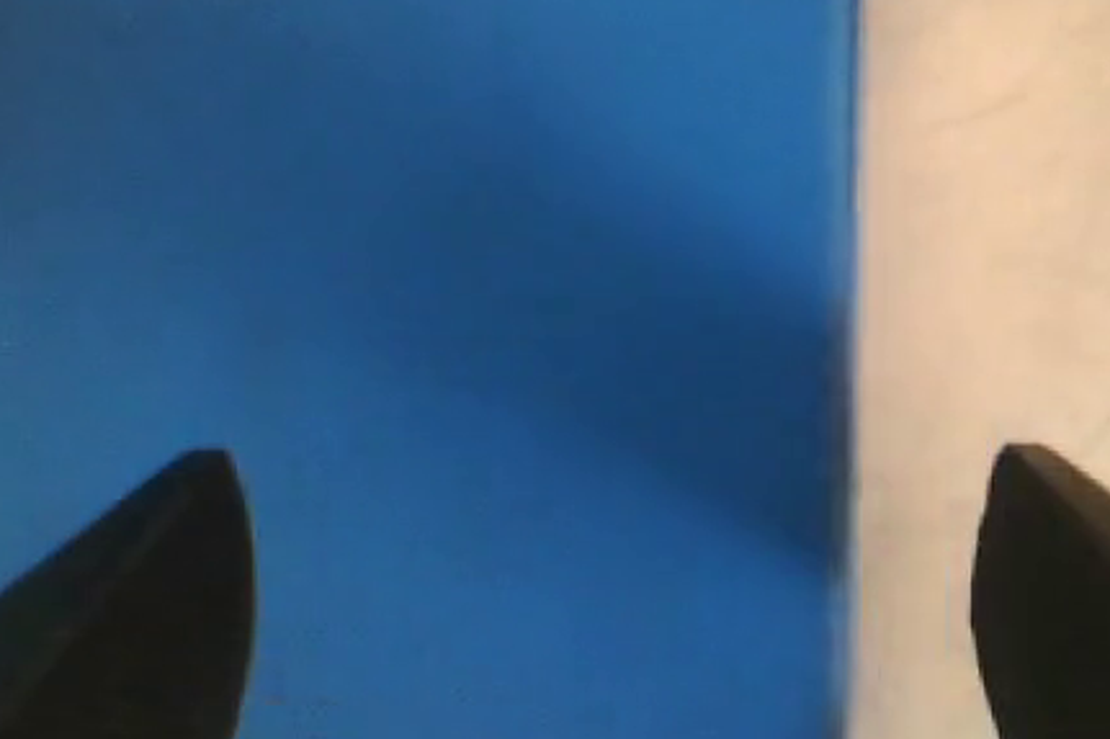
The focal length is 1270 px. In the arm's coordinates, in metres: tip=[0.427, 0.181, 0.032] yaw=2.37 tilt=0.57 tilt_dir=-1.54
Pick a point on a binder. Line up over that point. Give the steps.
Binder: at (307, 150)
Going straight down, the gripper lands at: (713, 481)
Offset right in the picture ≈ -0.061 m
Offset up in the picture ≈ 0.040 m
Picture right, in the arm's axes = (cos(yaw), sin(yaw)) = (cos(2.37), sin(2.37)) = (-0.717, 0.697)
Picture up, in the arm's axes = (-sin(yaw), cos(yaw)) = (-0.697, -0.717)
Move = offset right · picture right + offset up · picture up = -0.061 · (-0.717, 0.697) + 0.040 · (-0.697, -0.717) = (0.016, -0.071) m
Goal = tip + move = (0.427, 0.181) + (0.016, -0.071) = (0.443, 0.110) m
Distance to move = √(0.016² + (-0.071)²) = 0.073 m
Lined up to begin with (within 0.02 m)? 0.073 ≥ 0.02, so no
